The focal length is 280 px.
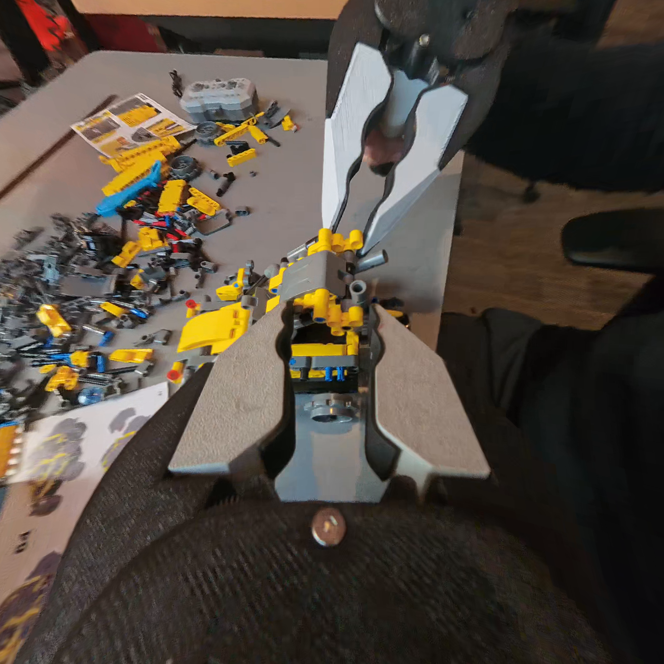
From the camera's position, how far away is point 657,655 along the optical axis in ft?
0.540

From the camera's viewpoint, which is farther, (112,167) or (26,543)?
(112,167)

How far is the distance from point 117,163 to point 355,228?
32.5 centimetres

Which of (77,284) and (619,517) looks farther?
(77,284)

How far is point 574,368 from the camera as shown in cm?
25.3

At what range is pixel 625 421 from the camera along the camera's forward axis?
0.648 ft

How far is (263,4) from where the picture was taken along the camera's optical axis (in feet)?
1.466

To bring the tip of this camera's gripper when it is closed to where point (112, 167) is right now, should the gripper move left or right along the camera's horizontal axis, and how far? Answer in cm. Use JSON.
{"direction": "left", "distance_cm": 30.8}

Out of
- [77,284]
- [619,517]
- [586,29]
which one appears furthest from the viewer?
[586,29]

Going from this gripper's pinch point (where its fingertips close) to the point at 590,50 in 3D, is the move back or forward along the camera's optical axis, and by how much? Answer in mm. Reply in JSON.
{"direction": "forward", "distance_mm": 71}

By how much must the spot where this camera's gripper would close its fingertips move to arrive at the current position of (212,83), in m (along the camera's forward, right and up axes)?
(0.249, -0.172, 0.344)

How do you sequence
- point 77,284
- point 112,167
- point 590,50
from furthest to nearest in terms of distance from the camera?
point 112,167 > point 77,284 > point 590,50

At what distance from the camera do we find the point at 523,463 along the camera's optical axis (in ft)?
0.209

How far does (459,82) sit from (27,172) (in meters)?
0.571

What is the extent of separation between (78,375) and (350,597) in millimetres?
302

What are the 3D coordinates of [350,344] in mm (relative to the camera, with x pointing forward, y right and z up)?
(168, 11, -8)

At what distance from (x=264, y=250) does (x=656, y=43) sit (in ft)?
1.224

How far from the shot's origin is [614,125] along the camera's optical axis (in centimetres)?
23.8

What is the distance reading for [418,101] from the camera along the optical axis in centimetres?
15.3

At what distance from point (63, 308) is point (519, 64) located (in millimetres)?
463

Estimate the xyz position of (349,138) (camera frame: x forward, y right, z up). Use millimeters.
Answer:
(153, 10, 106)

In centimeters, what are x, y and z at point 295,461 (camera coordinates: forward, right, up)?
(20.9, -2.8, -9.7)

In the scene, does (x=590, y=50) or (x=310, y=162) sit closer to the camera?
(x=590, y=50)

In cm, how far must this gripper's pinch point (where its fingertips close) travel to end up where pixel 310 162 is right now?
29.9

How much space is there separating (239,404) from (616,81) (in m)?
0.369

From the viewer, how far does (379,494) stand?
0.643 feet

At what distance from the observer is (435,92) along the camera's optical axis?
0.152m
